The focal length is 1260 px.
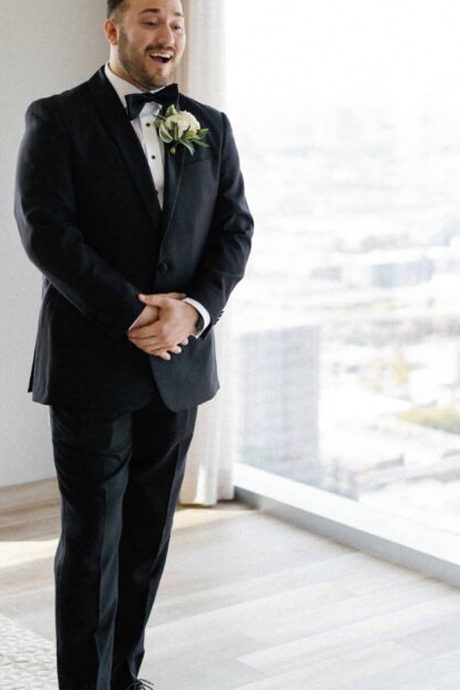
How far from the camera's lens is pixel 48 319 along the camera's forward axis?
9.90 ft

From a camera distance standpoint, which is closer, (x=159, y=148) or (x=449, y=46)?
(x=159, y=148)

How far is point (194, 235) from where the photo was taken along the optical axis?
3.09m

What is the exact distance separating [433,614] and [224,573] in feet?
2.62

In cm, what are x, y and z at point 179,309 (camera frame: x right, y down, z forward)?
(-12, -8, 298)

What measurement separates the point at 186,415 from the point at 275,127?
2.31m

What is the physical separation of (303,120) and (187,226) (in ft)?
6.81

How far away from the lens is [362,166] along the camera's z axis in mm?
4734

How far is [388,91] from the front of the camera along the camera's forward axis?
4582 millimetres

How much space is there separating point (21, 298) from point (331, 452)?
4.64 ft

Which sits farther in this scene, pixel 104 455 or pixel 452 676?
pixel 452 676

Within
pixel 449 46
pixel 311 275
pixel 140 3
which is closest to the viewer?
pixel 140 3

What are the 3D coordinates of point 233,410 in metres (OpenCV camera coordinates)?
(0.01, 0.27, 5.23)

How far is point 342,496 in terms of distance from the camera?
507 cm

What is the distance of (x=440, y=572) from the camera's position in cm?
436

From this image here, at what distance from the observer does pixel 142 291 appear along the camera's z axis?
3.03 metres

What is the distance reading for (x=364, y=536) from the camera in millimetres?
4670

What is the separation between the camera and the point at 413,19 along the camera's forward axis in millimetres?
4427

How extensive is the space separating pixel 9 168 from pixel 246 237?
84.6 inches

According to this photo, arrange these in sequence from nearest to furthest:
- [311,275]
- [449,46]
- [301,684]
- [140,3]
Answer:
[140,3]
[301,684]
[449,46]
[311,275]

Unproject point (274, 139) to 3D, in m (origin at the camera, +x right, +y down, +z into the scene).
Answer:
(0.18, -0.85, 5.17)

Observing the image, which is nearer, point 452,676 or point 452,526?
point 452,676

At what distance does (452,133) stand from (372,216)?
0.53 m
